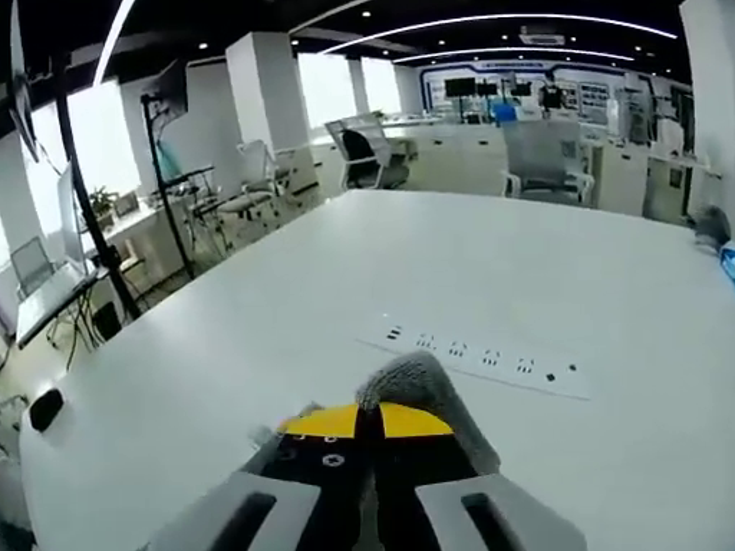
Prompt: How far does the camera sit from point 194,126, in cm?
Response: Roughly 368.5 centimeters from the viewpoint.

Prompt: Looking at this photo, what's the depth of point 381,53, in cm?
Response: It's about 531.2 centimeters away.

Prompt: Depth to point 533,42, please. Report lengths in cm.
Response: 406.1 centimeters or so.

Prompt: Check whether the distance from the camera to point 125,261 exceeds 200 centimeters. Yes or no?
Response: yes

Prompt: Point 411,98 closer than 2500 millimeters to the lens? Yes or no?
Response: no

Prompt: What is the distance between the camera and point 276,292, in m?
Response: It's 0.521 meters away.

